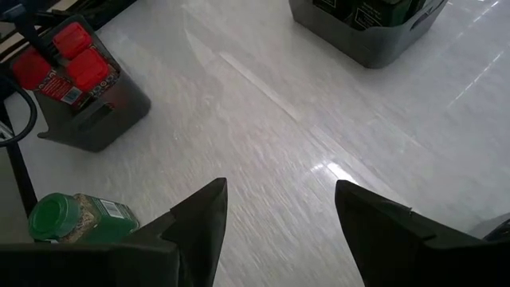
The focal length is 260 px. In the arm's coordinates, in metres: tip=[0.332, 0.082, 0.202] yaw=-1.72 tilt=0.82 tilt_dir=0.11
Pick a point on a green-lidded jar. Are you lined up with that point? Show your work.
Green-lidded jar: pixel (78, 218)
Going straight down, the gripper lands at: (317, 234)
Offset right in the image ≈ -0.238 m
Offset up in the image ≈ 0.011 m
Image right, in the arm's axes = (cos(yaw), sin(yaw)) = (cos(-1.72), sin(-1.72)) = (-0.149, -0.989)
Image up, in the arm's axes = (-sin(yaw), cos(yaw)) = (0.989, -0.149)
Move = offset right × image right + offset up × image up = -0.238 × (-0.149, -0.989) + 0.011 × (0.989, -0.149) = (0.046, 0.234) m
New position = tip + move = (0.332, 0.082) + (0.046, 0.234) = (0.378, 0.316) m
Length of the move = √(0.046² + 0.234²) = 0.238 m
Lined up (within 0.02 m)? 0.238 ≥ 0.02, so no
